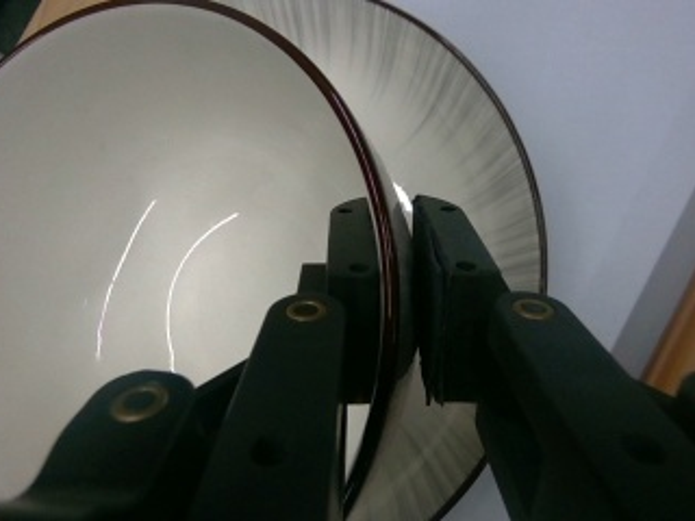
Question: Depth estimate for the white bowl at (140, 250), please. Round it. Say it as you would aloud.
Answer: seven inches

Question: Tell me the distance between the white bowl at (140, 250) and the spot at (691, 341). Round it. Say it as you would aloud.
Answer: seven inches

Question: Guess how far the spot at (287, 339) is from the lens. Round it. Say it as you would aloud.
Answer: three inches

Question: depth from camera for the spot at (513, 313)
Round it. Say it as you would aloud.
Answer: three inches

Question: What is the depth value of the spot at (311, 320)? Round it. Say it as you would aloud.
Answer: three inches

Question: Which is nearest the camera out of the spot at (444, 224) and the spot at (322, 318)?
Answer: the spot at (322, 318)

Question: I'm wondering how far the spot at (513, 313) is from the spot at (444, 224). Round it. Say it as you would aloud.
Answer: one inch

